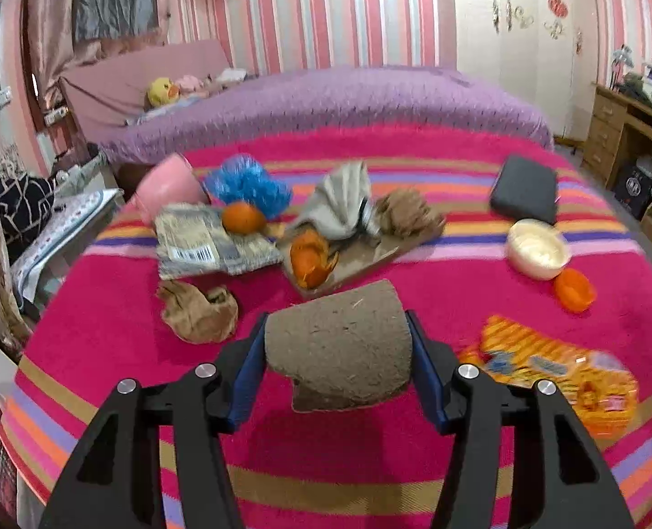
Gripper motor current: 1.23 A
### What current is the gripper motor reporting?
1.23 A

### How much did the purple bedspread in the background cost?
I can't tell its price from a photo.

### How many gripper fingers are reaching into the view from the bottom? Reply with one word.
Two

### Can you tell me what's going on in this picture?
A black two-fingered gripper holds a piece of brown cardboard above a brightly striped blanket scattered with wrappers, crumpled paper and orange items, with a bed and striped wallpaper behind.

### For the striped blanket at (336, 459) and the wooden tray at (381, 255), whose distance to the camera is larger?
The wooden tray.

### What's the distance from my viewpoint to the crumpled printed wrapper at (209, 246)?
~0.205 metres.

